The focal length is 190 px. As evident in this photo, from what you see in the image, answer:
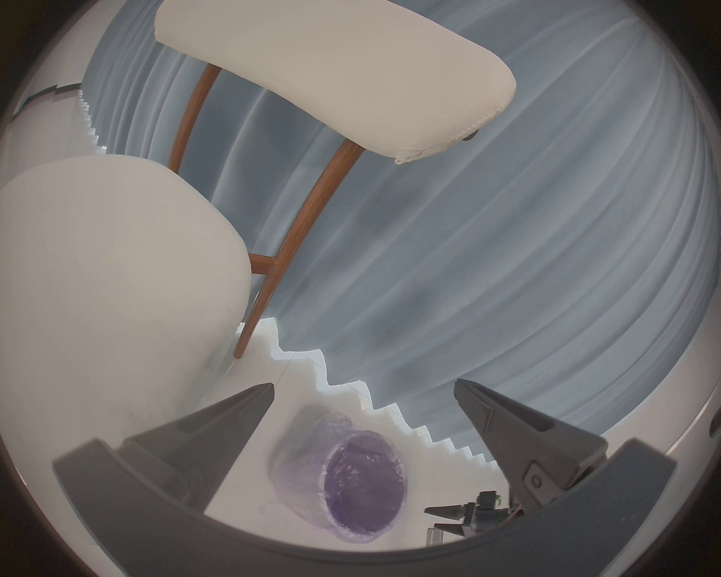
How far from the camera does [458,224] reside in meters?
0.385

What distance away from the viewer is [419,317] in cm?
43.8

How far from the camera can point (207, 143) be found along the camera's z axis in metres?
0.302

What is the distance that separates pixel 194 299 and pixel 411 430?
1014 mm

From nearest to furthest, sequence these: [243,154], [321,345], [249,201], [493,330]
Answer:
[243,154] < [249,201] < [493,330] < [321,345]

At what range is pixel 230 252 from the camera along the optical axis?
18.7 cm

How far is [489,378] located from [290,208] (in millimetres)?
750

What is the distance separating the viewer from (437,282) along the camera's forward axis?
0.420 meters

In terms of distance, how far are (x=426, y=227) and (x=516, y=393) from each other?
69.4cm

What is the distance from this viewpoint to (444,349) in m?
0.532

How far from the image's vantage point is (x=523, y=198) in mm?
312

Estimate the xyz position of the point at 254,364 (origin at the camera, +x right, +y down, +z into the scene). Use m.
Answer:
(-0.334, 0.236, 0.543)

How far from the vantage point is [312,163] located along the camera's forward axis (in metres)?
0.337

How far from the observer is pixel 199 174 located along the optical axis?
32.3cm

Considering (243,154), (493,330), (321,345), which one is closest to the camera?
(243,154)

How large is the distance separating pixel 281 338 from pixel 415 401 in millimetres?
569

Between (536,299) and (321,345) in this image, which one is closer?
(536,299)

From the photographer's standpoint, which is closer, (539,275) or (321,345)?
(539,275)

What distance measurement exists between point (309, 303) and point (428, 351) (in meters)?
0.374

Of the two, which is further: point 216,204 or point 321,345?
point 321,345

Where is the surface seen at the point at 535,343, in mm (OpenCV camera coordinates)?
(525, 163, 453)

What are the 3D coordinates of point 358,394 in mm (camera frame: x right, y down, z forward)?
(-8, 429, 735)

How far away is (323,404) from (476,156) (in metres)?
0.803
